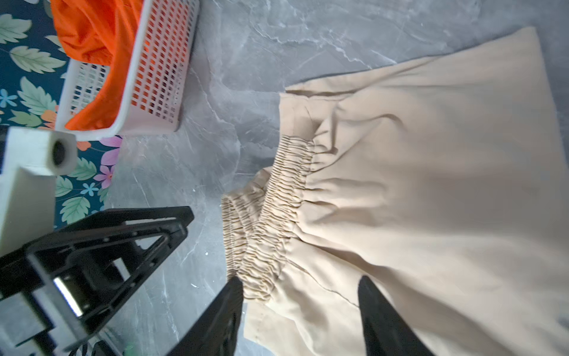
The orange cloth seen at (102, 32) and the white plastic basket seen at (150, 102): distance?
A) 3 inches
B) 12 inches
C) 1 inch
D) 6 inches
D
